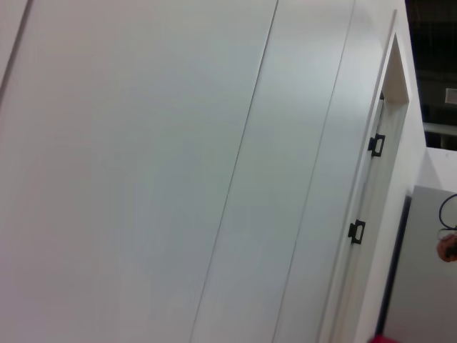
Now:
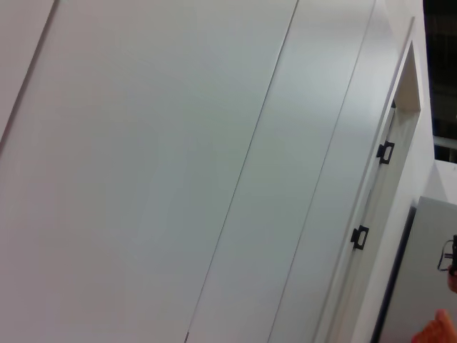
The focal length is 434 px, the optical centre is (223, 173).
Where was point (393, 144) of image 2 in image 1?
[383, 136]
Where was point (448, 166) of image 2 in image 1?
[440, 153]
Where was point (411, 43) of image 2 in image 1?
[395, 35]
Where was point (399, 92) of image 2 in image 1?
[386, 84]
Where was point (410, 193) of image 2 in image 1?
[404, 183]
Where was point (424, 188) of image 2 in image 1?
[418, 177]
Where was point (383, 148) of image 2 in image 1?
[374, 141]
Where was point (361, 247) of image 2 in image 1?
[359, 241]
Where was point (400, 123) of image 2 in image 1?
[389, 115]
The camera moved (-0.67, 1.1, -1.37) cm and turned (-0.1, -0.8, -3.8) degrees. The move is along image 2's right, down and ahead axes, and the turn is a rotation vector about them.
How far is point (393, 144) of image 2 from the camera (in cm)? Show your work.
In image 1: (383, 136)
Lens distortion: small
Without the rotation = (383, 136) rotated by (0.1, 0.8, 3.8) degrees = (392, 146)
Parallax in y = 146 - 144 = 2 px, too small to triangulate
Depth ≈ 237.9 cm
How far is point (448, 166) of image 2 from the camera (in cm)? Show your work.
In image 1: (440, 153)
Lens distortion: small
Without the rotation = (440, 153) rotated by (0.1, 0.8, 3.8) degrees = (449, 167)
Parallax in x = 449 - 448 = 1 px, too small to triangulate
Depth ≈ 348.9 cm
